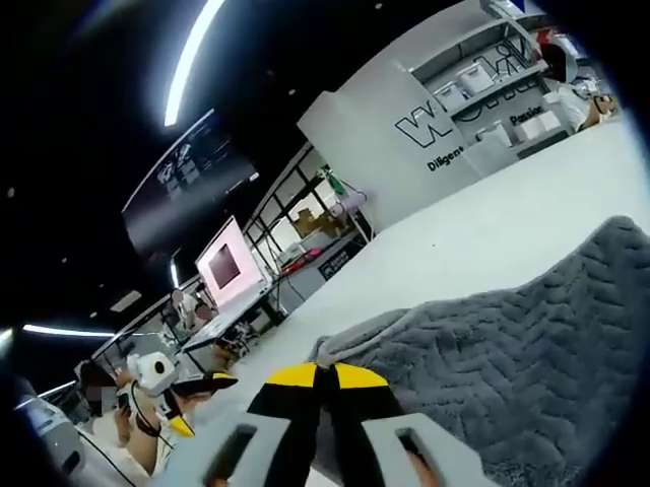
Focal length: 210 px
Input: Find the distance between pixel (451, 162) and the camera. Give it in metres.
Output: 2.024
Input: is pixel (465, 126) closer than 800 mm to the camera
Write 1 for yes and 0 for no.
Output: 0
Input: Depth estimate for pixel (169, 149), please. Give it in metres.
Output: 0.557
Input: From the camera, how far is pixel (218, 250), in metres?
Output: 0.687
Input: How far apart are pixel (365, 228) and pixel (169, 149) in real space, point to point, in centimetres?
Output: 251.8
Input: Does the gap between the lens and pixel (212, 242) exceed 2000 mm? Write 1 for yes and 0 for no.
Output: 0
